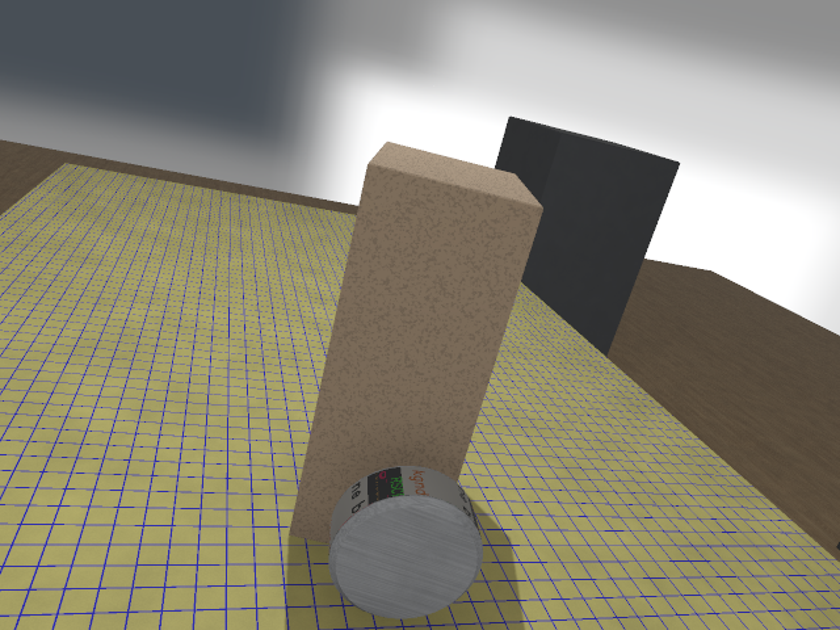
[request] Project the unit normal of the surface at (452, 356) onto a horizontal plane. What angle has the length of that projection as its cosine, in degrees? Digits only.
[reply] 0
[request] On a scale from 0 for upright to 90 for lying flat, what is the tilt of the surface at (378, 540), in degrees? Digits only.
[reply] 0
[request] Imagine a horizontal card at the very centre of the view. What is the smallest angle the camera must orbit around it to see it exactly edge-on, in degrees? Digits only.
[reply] 20
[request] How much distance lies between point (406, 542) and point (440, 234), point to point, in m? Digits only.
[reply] 0.16
